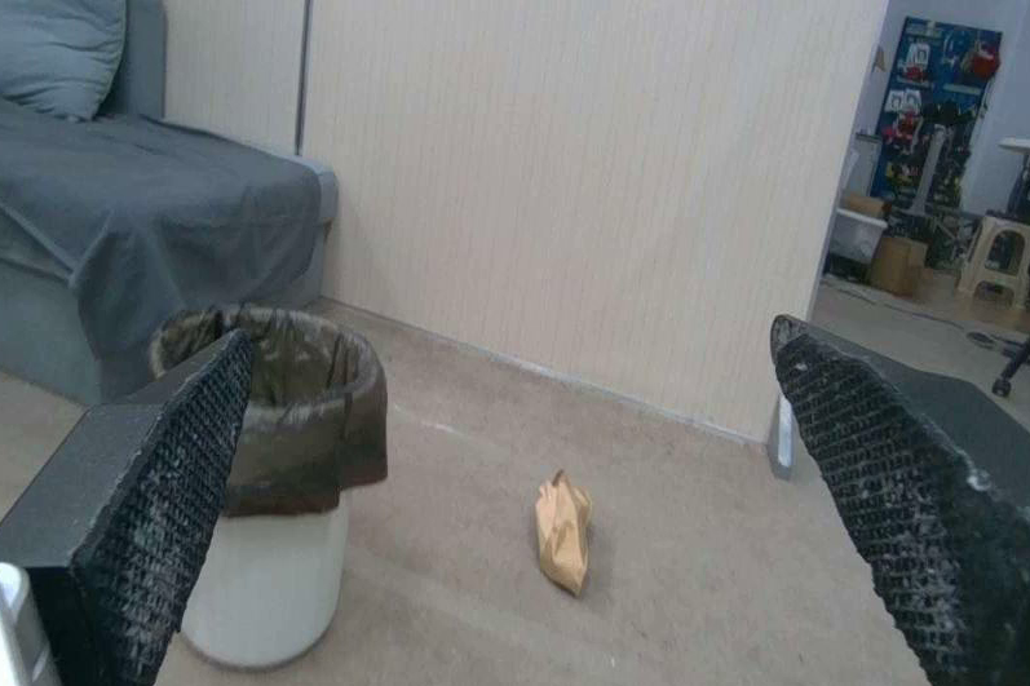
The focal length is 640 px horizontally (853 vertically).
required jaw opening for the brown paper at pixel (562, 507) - 2.8 in.
